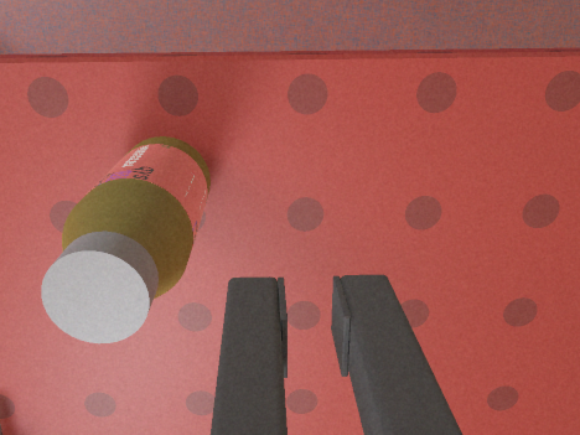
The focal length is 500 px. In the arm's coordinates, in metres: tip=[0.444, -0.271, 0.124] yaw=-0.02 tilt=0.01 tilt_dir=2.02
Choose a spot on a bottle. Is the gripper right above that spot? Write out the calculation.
Bottle: pixel (128, 241)
Spot straight below the gripper: (285, 159)
Offset right in the picture ≈ -0.050 m
Offset up in the picture ≈ 0.004 m
Picture right, in the arm's axes = (cos(yaw), sin(yaw)) = (cos(-0.02), sin(-0.02)) = (1.000, -0.020)
Picture up, in the arm's axes = (-sin(yaw), cos(yaw)) = (0.020, 1.000)
Move = offset right × picture right + offset up × picture up = -0.050 × (1.000, -0.020) + 0.004 × (0.020, 1.000) = (-0.050, 0.005) m
Target = tip + move = (0.444, -0.271) + (-0.050, 0.005) = (0.394, -0.266) m
Length of the move = √((-0.050)² + 0.005²) = 0.050 m
Lined up (within 0.02 m)? 0.050 ≥ 0.02, so no
